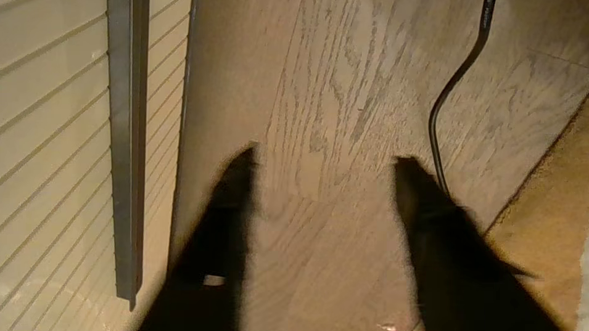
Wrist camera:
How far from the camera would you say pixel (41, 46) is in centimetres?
18.9
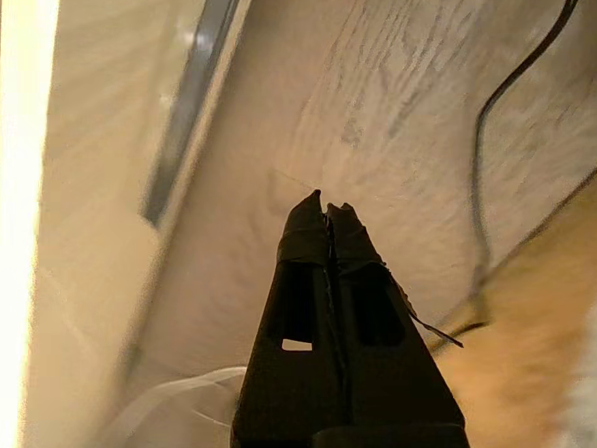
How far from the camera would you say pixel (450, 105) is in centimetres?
56.1
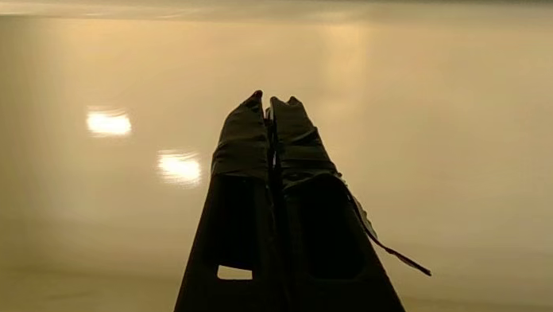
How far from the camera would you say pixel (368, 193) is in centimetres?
30.6
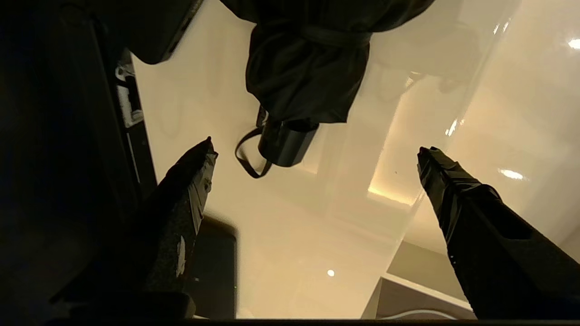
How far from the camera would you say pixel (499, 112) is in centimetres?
27.2
